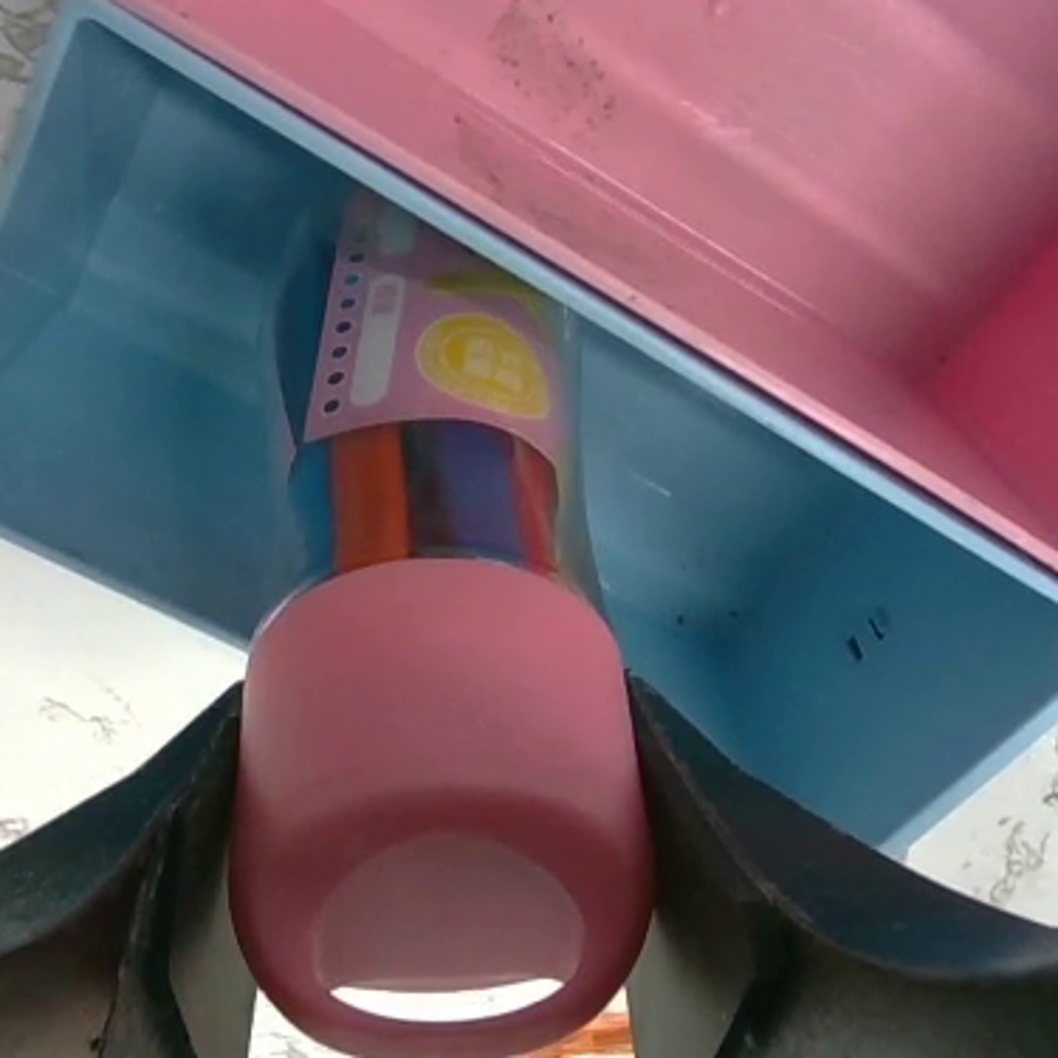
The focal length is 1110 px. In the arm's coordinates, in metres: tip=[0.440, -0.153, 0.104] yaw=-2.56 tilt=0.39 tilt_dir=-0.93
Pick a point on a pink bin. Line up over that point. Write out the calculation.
Pink bin: pixel (957, 153)
Spot straight below the gripper: (444, 692)
Offset right in the image ≈ 0.091 m
Offset up in the image ≈ 0.056 m
Image right, in the arm's axes = (cos(yaw), sin(yaw)) = (cos(-2.56), sin(-2.56)) = (-0.836, -0.549)
Image up, in the arm's axes = (-sin(yaw), cos(yaw)) = (0.549, -0.836)
Move = offset right × image right + offset up × image up = 0.091 × (-0.836, -0.549) + 0.056 × (0.549, -0.836) = (-0.045, -0.097) m
Target = tip + move = (0.440, -0.153) + (-0.045, -0.097) = (0.395, -0.250) m
Distance to move = √((-0.045)² + (-0.097)²) = 0.107 m
Lined up to begin with (within 0.02 m)? 0.107 ≥ 0.02, so no
